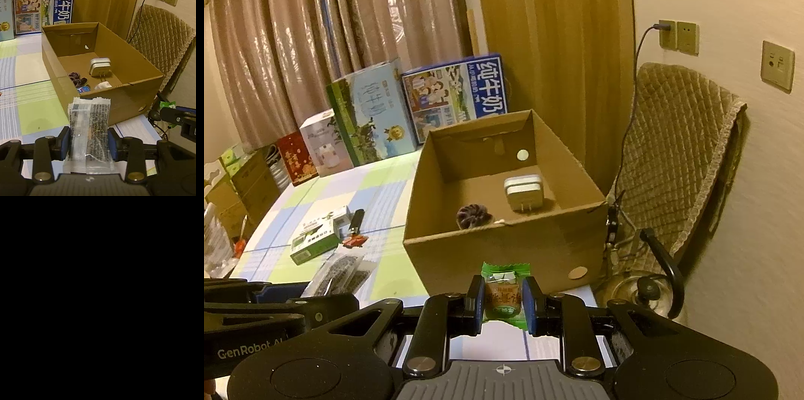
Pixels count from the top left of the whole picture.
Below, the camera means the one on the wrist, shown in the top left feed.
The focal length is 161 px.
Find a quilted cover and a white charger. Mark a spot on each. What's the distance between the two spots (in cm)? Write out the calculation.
Quilted cover: pixel (159, 46), depth ~ 77.6 cm
White charger: pixel (99, 66), depth ~ 47.5 cm
Gap in the image plane ~ 38.4 cm
Depth gap = 77.6 - 47.5 = 30.1 cm
Straight-line distance = sqrt(gap in the image plane**2 + depth gap**2) = sqrt(38.4**2 + 30.1**2) = 48.8 cm
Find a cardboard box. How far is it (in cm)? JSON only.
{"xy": [123, 95], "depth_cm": 31.7}
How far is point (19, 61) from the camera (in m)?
0.532
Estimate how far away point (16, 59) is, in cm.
54.3
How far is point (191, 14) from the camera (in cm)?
61.2
